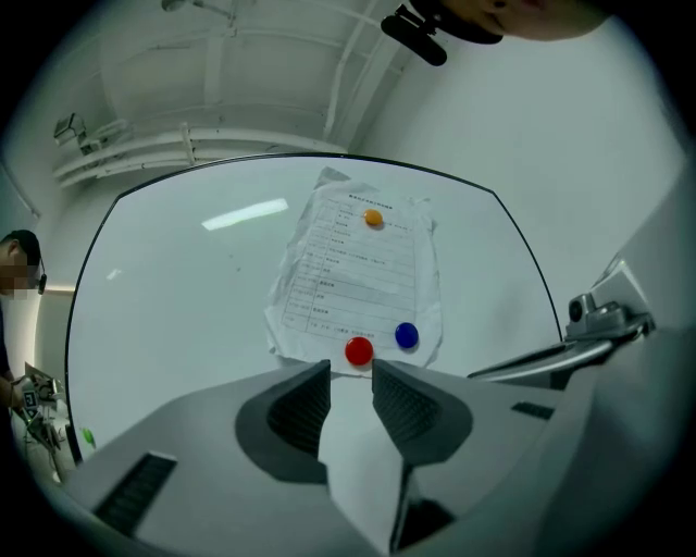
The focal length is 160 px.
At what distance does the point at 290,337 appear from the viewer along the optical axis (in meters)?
0.148

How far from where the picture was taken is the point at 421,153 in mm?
1004

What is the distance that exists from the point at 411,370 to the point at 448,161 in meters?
1.244

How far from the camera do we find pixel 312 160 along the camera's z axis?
0.294 meters

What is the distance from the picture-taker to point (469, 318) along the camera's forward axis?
8.18 inches

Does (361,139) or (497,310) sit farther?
(361,139)

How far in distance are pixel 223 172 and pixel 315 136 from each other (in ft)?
5.363

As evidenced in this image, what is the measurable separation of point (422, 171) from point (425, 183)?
0.061m

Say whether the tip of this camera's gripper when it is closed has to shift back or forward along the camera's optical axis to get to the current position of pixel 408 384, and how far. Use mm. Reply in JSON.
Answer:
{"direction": "back", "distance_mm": 42}

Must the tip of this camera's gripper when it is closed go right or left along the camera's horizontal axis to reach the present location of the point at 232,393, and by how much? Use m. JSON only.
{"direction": "left", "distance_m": 0.061}

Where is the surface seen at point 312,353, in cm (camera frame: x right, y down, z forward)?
(-3.6, 7.3, 15.1)

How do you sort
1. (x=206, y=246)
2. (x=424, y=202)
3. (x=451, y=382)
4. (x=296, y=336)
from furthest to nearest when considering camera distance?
(x=424, y=202) > (x=206, y=246) > (x=296, y=336) > (x=451, y=382)

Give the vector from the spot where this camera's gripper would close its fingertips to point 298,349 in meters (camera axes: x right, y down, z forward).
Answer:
(-0.055, 0.014, 0.034)

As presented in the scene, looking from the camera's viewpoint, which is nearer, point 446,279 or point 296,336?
point 296,336

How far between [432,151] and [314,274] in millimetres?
1312

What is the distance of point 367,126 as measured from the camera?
157.2cm

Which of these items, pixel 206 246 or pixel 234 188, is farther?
pixel 234 188

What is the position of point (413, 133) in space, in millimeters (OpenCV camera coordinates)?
(529, -1190, 1032)

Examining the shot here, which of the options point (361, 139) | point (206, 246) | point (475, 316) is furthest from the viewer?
point (361, 139)

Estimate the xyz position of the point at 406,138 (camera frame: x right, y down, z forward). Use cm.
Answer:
(48.8, -119.6, 111.2)

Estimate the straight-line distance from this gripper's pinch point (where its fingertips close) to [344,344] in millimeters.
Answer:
59

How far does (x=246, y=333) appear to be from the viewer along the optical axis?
0.498ft

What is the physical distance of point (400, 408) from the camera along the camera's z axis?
0.072 metres

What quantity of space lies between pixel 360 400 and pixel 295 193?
300 mm

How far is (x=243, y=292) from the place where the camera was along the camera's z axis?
0.168m

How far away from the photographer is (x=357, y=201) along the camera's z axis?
0.256 meters

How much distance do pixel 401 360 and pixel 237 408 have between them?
0.539 feet
